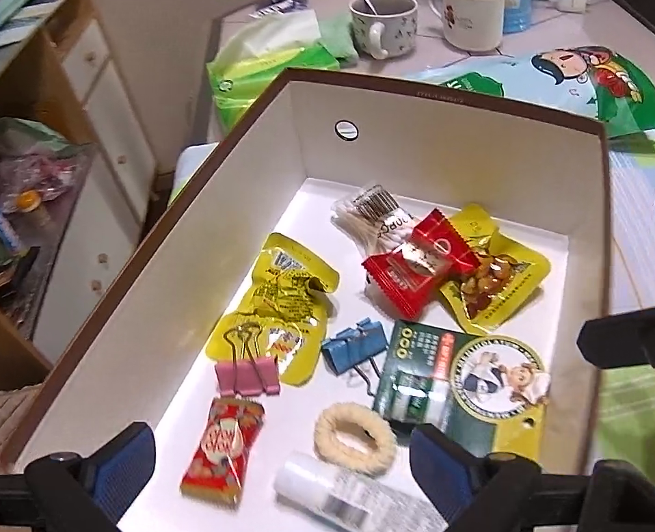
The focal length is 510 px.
Could you estimate how far the brown-rimmed box seen at column 604, row 228 is from the camera? 10 inches
How much extra distance from the camera does the point at column 509, row 18 have compared with the point at column 459, row 130? 11 inches
What's the camera's distance to the point at column 296, row 372? 13 inches
Compute the depth of the point at column 260, row 391 in camera coordinates. 13 inches
does the point at column 192, row 8 sit closer to the lens than the point at column 391, row 271 does
(yes/no) no
Checking: how far is the point at column 512, row 277 from my camera right now? 14 inches
Measure how far the brown-rimmed box seen at column 604, row 228 and the point at column 192, row 8 are from each other. 51 inches
Taking depth into account, what's the distance between the point at column 512, row 277 and the point at column 260, row 391? 8 inches
